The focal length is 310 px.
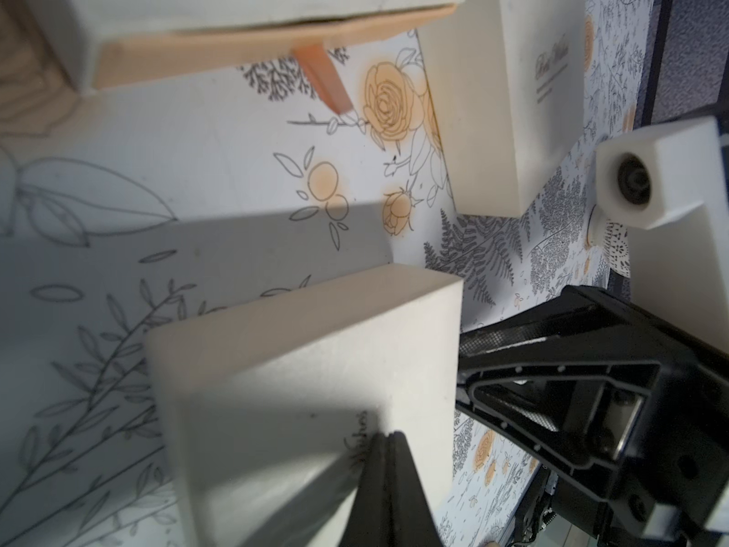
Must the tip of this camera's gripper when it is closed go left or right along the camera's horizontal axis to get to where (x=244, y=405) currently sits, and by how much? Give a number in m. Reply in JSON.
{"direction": "left", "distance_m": 0.030}

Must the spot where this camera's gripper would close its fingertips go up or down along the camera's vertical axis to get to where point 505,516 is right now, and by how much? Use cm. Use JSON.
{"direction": "down", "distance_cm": 19.7}

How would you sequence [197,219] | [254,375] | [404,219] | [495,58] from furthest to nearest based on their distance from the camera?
[404,219]
[495,58]
[197,219]
[254,375]

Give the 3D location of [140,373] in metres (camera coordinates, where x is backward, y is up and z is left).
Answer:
(-0.081, -0.024, 0.056)

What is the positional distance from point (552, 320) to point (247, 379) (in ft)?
0.471

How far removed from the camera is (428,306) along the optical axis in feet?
0.316

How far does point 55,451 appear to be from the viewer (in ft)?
0.242

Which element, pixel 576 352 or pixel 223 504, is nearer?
pixel 223 504

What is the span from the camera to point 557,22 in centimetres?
12.8

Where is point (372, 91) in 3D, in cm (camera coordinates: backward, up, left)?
(-11.4, 6.3, -0.3)

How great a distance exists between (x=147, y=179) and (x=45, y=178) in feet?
0.054

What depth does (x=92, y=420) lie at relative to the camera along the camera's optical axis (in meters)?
0.077

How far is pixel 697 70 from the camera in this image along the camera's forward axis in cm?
42.7

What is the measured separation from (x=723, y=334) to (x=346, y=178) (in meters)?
0.143

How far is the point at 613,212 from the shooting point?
11.4cm

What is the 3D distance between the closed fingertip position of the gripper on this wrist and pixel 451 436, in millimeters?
43

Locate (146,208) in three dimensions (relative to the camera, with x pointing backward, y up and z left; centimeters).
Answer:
(-7.6, 1.4, 5.1)

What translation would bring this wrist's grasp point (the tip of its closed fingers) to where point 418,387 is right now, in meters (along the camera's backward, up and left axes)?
(-0.006, 0.015, -0.012)

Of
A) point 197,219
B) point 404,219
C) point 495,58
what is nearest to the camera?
point 197,219

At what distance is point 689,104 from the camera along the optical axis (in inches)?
17.31

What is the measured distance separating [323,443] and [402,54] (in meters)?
0.130

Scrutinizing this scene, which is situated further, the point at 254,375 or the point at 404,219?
the point at 404,219

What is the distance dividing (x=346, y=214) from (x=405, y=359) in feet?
0.176

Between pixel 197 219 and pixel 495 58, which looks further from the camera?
pixel 495 58

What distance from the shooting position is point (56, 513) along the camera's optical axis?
76 millimetres

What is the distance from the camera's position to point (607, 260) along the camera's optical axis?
1.129 ft

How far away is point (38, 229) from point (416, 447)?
11.4cm
